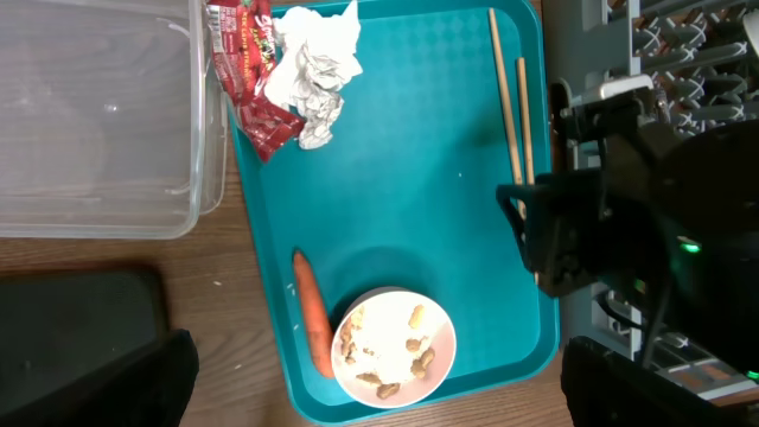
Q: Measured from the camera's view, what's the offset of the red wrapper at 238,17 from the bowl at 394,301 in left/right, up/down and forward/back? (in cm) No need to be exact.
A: left: 13 cm, then up: 25 cm, then back: 9 cm
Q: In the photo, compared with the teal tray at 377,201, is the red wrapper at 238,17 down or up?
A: up
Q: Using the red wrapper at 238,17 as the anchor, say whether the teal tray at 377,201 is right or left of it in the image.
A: right
